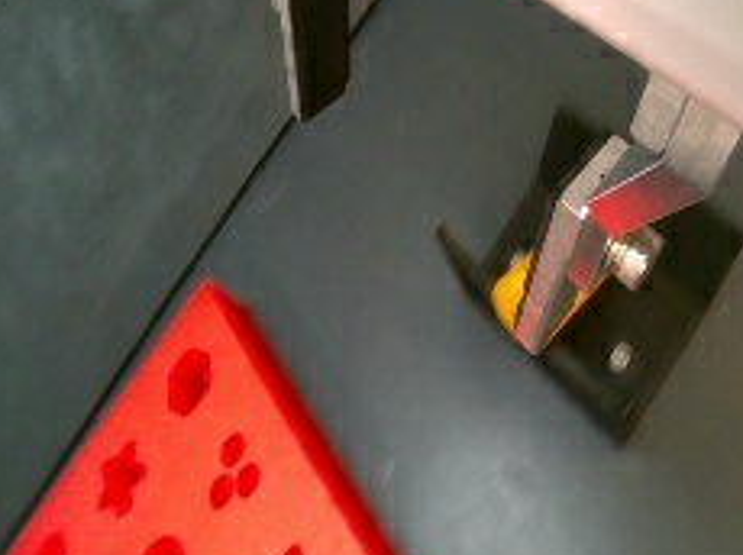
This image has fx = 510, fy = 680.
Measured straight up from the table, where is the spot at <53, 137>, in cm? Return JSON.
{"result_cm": 10.4}
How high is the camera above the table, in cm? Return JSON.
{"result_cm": 32.0}
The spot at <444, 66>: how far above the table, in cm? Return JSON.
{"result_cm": 0.0}
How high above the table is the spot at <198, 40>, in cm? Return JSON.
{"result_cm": 7.3}
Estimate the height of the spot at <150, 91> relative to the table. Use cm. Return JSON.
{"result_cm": 7.8}
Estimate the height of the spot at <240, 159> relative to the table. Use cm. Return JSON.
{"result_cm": 1.7}
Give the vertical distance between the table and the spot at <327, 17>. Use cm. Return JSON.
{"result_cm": 21.6}
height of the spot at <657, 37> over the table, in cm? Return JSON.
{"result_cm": 26.1}
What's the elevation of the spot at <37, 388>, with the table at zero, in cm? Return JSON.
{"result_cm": 3.8}
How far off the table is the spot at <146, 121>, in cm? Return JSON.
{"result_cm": 7.1}
